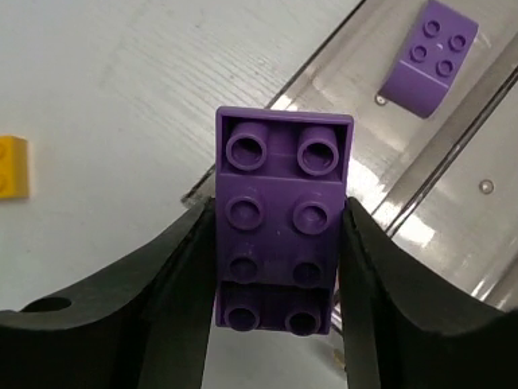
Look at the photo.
Prompt: Was the camera aimed too far right to have the purple lego at (433, 50) centred?
Response: no

Prompt: Which side edge of the image is the purple lego at (433, 50) not close to, left or right?
Response: left

